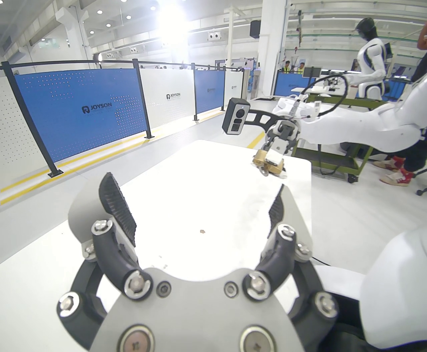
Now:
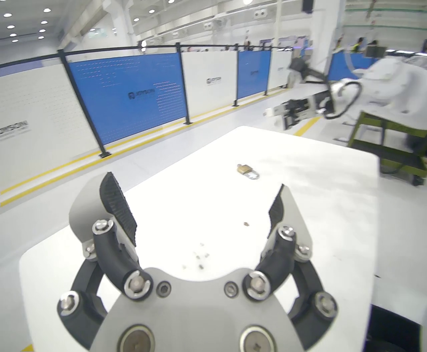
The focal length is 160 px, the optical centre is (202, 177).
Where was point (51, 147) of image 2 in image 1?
out of view
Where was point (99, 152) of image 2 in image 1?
[48, 171]
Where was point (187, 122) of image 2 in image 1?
[148, 136]
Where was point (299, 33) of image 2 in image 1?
[248, 55]
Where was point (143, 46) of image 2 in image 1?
[100, 60]
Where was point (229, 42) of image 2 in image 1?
[187, 61]
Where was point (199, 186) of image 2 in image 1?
[160, 201]
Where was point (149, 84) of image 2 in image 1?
[106, 98]
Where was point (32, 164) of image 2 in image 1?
out of view
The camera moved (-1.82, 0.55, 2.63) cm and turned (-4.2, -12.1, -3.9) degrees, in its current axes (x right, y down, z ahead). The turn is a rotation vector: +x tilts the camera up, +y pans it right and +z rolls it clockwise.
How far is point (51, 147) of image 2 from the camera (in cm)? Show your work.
Match in image 1: out of view, so can't triangulate
Depth by eye ≈ 164.7 cm
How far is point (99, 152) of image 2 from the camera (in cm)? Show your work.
Match in image 1: (48, 171)
Lens distortion: too large to triangulate
Depth by eye ≈ 206.5 cm
